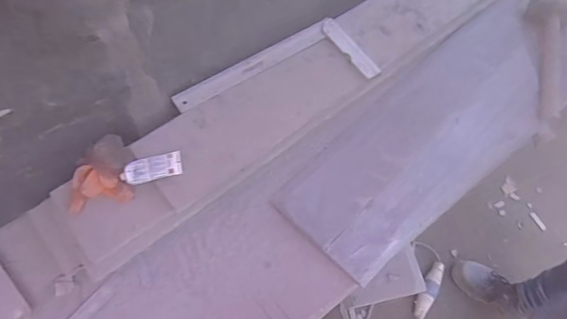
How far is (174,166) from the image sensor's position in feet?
2.21

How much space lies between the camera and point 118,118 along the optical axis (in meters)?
0.70

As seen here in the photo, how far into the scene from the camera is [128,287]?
0.68 meters

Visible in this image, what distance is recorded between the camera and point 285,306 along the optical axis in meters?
0.66

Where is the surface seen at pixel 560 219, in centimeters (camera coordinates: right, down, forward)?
(106.6, 23.1, 158.7)

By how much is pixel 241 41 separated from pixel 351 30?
0.23 m

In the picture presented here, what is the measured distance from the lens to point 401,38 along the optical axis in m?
0.84

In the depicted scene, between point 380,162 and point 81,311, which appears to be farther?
point 380,162

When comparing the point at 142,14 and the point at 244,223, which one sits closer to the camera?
the point at 142,14

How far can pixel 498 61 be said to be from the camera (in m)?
0.90

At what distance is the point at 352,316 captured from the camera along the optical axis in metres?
1.37

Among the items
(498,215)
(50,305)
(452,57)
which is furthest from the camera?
(498,215)

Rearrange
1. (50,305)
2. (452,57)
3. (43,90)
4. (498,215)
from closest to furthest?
(43,90)
(50,305)
(452,57)
(498,215)

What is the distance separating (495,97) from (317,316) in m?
0.57

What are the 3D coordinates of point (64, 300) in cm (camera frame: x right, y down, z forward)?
(-35.1, 22.6, 65.9)

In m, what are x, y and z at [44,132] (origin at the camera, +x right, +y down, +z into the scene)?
(-0.358, -0.041, 0.618)

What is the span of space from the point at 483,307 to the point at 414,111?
2.981ft

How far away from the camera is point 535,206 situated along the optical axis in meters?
1.62

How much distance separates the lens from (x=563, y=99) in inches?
33.46

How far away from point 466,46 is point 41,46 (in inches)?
32.54

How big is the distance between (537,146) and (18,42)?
5.820 ft

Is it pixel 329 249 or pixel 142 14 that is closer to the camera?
pixel 142 14

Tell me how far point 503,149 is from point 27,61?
809 mm
